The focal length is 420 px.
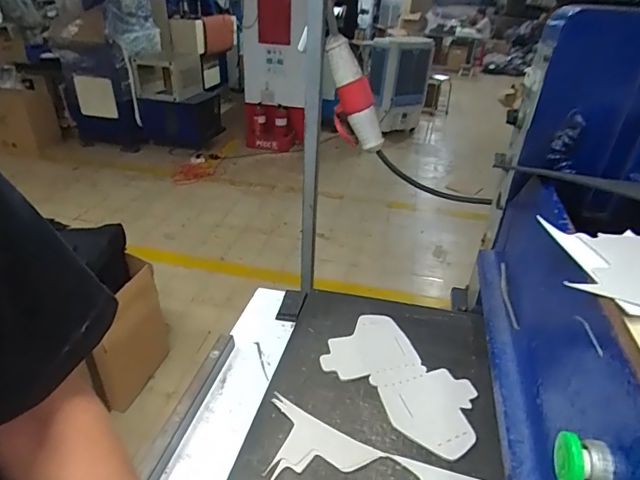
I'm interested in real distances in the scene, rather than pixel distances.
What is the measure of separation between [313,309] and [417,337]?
0.682ft

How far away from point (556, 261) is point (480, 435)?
30.0cm

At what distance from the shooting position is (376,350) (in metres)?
0.731

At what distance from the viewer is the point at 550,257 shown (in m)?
0.451

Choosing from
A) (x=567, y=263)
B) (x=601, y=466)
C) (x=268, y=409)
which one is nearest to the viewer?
(x=601, y=466)

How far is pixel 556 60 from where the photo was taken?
0.570 metres

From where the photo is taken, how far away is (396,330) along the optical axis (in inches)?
30.81

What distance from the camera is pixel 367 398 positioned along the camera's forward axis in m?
0.652

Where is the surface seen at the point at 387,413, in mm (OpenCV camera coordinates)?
(100, 255, 626)

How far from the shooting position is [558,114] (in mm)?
597

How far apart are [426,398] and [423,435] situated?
0.233 feet

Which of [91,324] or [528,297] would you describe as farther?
[528,297]

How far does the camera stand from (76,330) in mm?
341

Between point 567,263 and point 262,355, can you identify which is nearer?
point 567,263

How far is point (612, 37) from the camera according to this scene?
22.22 inches

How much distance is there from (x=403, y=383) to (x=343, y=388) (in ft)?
0.312

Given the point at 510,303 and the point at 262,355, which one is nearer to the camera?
the point at 510,303

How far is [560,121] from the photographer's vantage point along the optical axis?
60.9cm

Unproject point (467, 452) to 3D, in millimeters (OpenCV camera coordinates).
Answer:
(199, 286, 572)

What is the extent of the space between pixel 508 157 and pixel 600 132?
0.135m

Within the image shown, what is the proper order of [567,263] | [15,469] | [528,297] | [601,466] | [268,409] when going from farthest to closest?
[268,409], [528,297], [567,263], [15,469], [601,466]

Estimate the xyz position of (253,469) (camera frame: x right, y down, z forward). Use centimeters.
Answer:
(-8.8, 30.1, 55.7)

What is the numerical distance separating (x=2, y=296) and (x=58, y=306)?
0.150 ft
